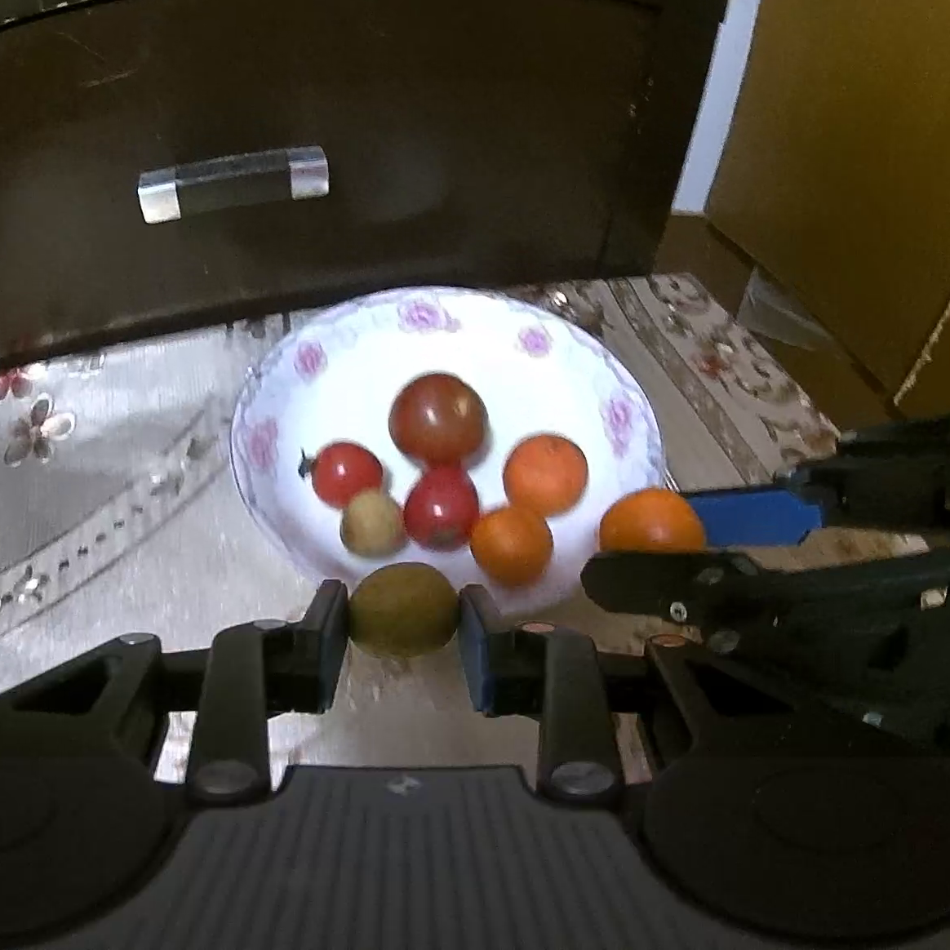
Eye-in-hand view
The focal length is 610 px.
**Question:** Would tapping the metal handle from the left move it closer to the middle of the image?
**Answer:** yes

**Question:** Does moving the large dark red tomato @ 436,417 leftward, as the camera sees it, eat into the gap between it and the metal handle?
**Answer:** yes

**Question:** If y increases upward from the bottom of the image, is the y of the metal handle minus the y of the kiwi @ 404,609 positive or negative?
**Answer:** positive

